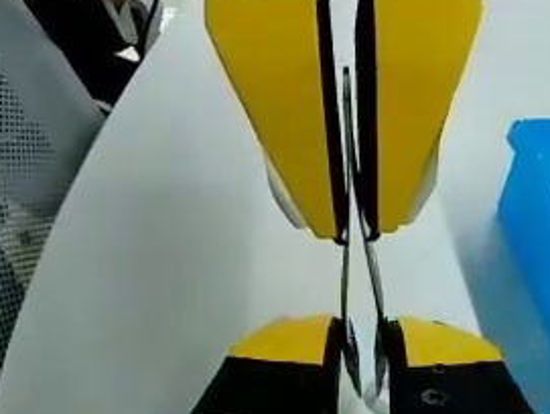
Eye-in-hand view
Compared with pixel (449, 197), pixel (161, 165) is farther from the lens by 3.4 centimetres.
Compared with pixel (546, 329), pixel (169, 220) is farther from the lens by 6.6 centimetres.
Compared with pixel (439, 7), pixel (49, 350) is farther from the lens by 10.3 centimetres.
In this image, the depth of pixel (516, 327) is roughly 15.8 centimetres.
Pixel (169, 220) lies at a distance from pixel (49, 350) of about 9.2 centimetres.
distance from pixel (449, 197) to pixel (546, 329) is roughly 9.0 centimetres
